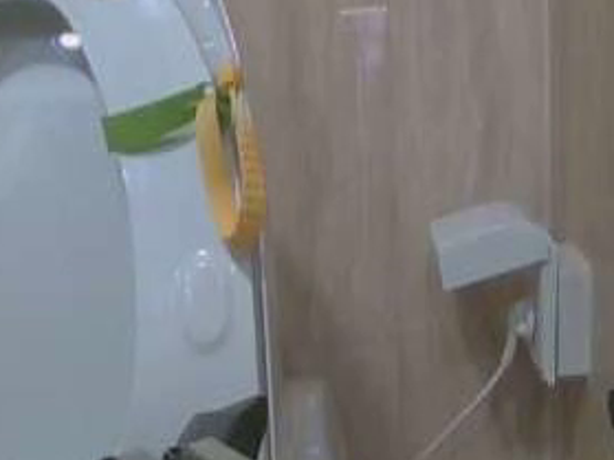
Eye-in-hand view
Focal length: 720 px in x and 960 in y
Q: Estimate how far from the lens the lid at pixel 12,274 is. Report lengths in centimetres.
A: 56.9cm, roughly.
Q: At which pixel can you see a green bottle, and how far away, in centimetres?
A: The camera can't see the green bottle from here.
